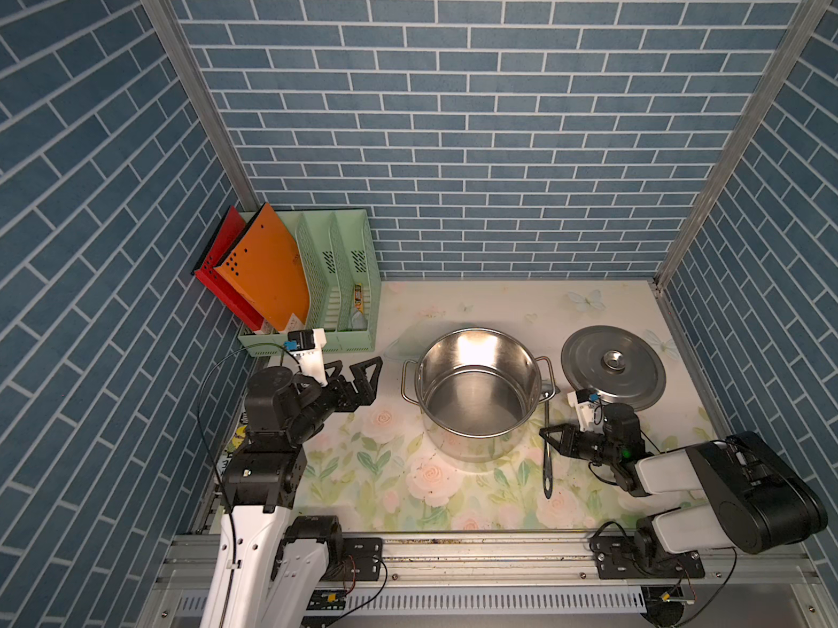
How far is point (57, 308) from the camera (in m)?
0.546
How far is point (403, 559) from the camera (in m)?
0.762
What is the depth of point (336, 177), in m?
0.997
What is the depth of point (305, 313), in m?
1.035
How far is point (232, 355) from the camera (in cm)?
97.1
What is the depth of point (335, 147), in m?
0.933
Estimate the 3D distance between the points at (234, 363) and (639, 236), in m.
1.153
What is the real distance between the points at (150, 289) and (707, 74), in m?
1.174
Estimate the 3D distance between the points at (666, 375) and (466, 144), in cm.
76.9
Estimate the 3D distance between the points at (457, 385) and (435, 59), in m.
0.711
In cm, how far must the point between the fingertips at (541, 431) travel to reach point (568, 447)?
11.0
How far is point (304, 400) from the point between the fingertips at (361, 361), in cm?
14.2
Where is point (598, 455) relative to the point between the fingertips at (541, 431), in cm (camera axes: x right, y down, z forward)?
9.1, 1.4, -11.3
